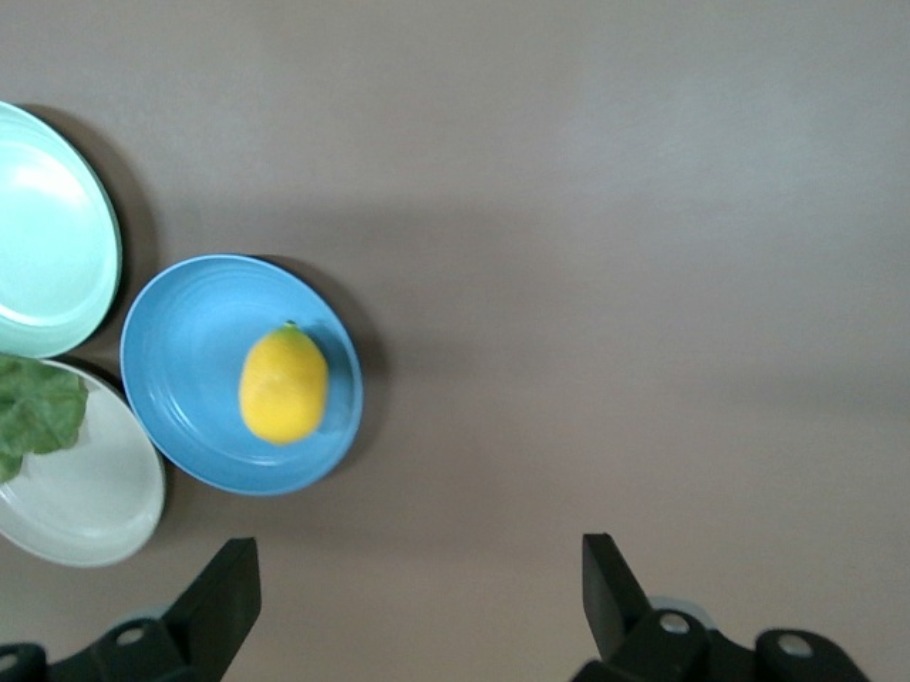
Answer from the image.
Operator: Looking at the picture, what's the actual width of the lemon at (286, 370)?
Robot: 6.1 centimetres
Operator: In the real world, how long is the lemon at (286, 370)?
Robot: 8.7 centimetres
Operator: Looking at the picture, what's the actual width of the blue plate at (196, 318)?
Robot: 20.0 centimetres
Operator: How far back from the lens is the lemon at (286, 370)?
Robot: 38.9 centimetres
